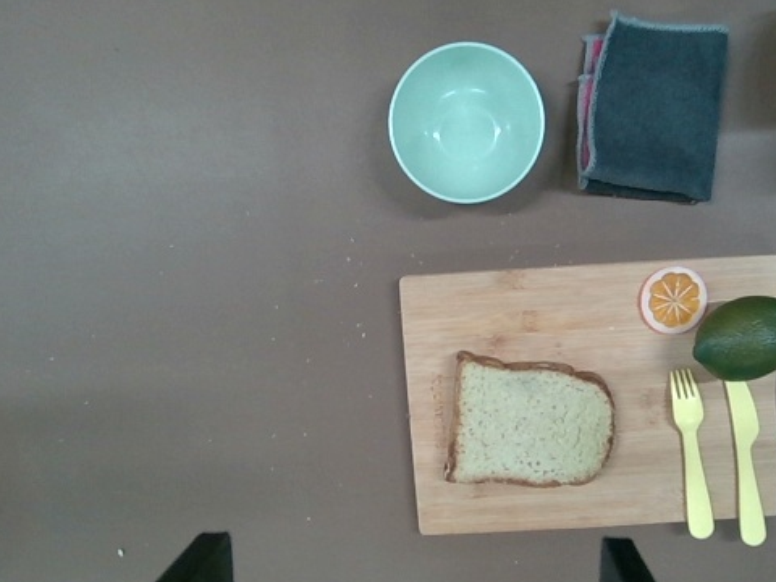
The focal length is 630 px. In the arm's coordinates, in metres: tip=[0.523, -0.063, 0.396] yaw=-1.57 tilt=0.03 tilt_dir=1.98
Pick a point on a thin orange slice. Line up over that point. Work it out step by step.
Thin orange slice: pixel (676, 299)
Spot straight below the gripper: (460, 335)
Offset right in the picture ≈ 0.184 m
Offset up in the picture ≈ 0.030 m
Picture right, in the arm's axes = (cos(yaw), sin(yaw)) = (cos(-1.57), sin(-1.57)) = (0.001, -1.000)
Picture up, in the arm's axes = (-sin(yaw), cos(yaw)) = (1.000, 0.001)
Move = offset right · picture right + offset up · picture up = 0.184 · (0.001, -1.000) + 0.030 · (1.000, 0.001) = (0.030, -0.184) m
New position = tip + move = (0.523, -0.063) + (0.030, -0.184) = (0.553, -0.247) m
Distance to move = √(0.030² + (-0.184)²) = 0.186 m
Lined up to begin with (within 0.02 m)? 0.186 ≥ 0.02, so no
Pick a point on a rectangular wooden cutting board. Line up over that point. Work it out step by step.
Rectangular wooden cutting board: pixel (548, 298)
Spot straight below the gripper: (460, 335)
Offset right in the picture ≈ 0.076 m
Offset up in the picture ≈ 0.032 m
Picture right, in the arm's axes = (cos(yaw), sin(yaw)) = (cos(-1.57), sin(-1.57)) = (0.001, -1.000)
Picture up, in the arm's axes = (-sin(yaw), cos(yaw)) = (1.000, 0.001)
Move = offset right · picture right + offset up · picture up = 0.076 · (0.001, -1.000) + 0.032 · (1.000, 0.001) = (0.032, -0.076) m
New position = tip + move = (0.523, -0.063) + (0.032, -0.076) = (0.555, -0.139) m
Distance to move = √(0.032² + (-0.076)²) = 0.082 m
Lined up to begin with (within 0.02 m)? 0.082 ≥ 0.02, so no
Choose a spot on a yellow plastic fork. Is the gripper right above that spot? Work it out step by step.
Yellow plastic fork: pixel (692, 451)
Spot straight below the gripper: (460, 335)
Offset right in the picture ≈ 0.204 m
Offset up in the picture ≈ -0.107 m
Picture right, in the arm's axes = (cos(yaw), sin(yaw)) = (cos(-1.57), sin(-1.57)) = (0.001, -1.000)
Picture up, in the arm's axes = (-sin(yaw), cos(yaw)) = (1.000, 0.001)
Move = offset right · picture right + offset up · picture up = 0.204 · (0.001, -1.000) + (-0.107) · (1.000, 0.001) = (-0.107, -0.204) m
New position = tip + move = (0.523, -0.063) + (-0.107, -0.204) = (0.416, -0.267) m
Distance to move = √((-0.107)² + (-0.204)²) = 0.230 m
Lined up (within 0.02 m)? 0.230 ≥ 0.02, so no
